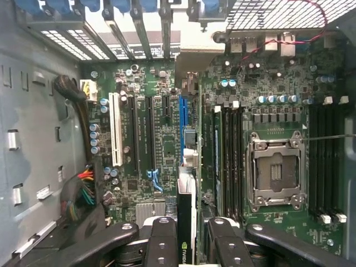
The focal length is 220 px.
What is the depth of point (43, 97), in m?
0.186
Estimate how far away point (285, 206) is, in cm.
28.2
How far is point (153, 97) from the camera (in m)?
0.265
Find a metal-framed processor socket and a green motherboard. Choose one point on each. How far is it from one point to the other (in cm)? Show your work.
Metal-framed processor socket: pixel (276, 172), depth ≈ 27.7 cm
Green motherboard: pixel (162, 139), depth ≈ 27.1 cm
Offset in the image plane ≈ 15.0 cm
Depth offset = 27.7 − 27.1 = 0.6 cm
Distance = √(offset in the image plane² + depth offset²) = √(15.0² + 0.6²) = 15.0 cm
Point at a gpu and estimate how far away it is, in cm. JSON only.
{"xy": [185, 220], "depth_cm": 12.2}
